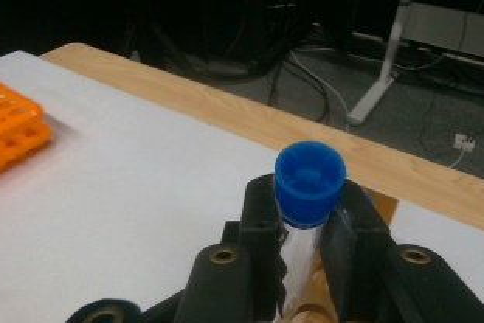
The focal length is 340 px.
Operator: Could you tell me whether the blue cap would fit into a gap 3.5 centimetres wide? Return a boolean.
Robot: True
